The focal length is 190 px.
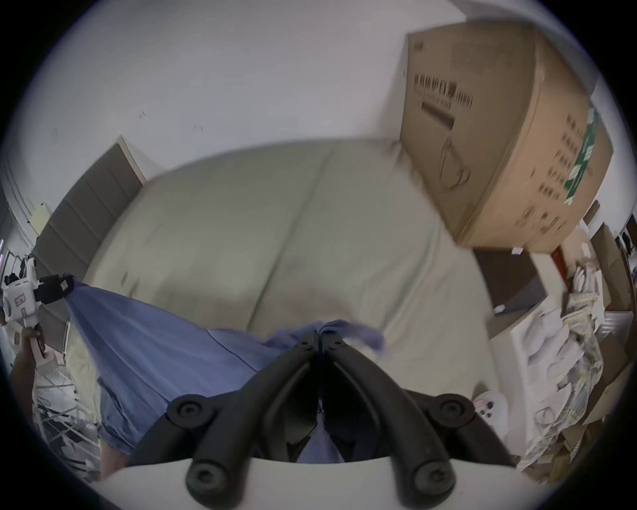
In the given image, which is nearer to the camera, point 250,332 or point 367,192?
point 250,332

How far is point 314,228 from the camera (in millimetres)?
410

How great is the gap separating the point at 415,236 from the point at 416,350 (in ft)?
0.780

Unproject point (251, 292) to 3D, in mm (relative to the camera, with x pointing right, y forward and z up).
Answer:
(-124, 334, -69)

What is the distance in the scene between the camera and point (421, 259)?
345 mm

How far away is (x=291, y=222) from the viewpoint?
0.426 metres

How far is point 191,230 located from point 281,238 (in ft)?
0.939

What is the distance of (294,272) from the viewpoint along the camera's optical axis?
351 mm

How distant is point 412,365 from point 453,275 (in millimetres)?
198

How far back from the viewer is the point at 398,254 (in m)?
0.356

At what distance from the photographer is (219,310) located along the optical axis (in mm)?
316

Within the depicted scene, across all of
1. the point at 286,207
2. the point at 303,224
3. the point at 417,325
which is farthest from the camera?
the point at 286,207

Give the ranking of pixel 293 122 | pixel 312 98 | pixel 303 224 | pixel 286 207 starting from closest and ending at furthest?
pixel 303 224 < pixel 286 207 < pixel 312 98 < pixel 293 122

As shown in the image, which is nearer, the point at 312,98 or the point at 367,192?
the point at 367,192

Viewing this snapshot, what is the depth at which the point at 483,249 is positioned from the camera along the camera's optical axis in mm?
345

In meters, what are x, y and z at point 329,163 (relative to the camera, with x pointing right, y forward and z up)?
(0.037, 0.571, 0.301)

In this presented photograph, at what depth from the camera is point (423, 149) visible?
1.599ft

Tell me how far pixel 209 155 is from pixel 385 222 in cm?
91.3

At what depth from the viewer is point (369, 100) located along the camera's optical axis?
22.53 inches

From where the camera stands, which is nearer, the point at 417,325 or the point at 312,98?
the point at 417,325

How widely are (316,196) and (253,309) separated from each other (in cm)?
31.7

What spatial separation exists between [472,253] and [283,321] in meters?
0.437

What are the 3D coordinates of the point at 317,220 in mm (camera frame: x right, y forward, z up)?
(-2, 424, 80)
